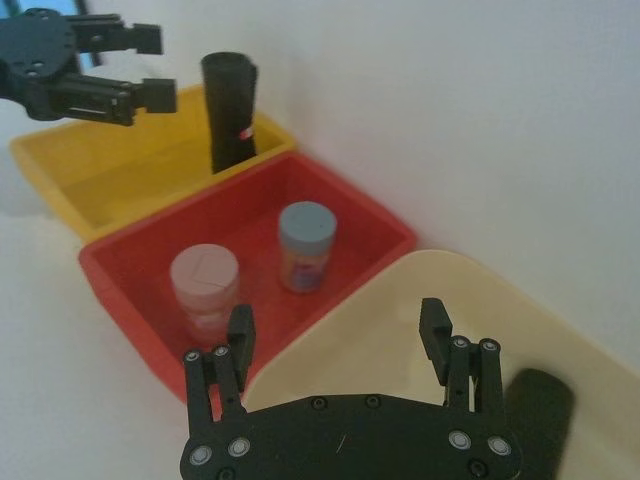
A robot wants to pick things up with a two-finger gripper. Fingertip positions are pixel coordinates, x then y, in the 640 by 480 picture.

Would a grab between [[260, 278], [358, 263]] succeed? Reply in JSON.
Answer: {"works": false, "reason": "slips"}

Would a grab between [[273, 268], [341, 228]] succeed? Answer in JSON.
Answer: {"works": true}

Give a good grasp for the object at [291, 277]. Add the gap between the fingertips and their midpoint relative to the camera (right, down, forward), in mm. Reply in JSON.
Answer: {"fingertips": [[267, 239], [342, 247]], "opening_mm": 69, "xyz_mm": [-15, 4, 360]}

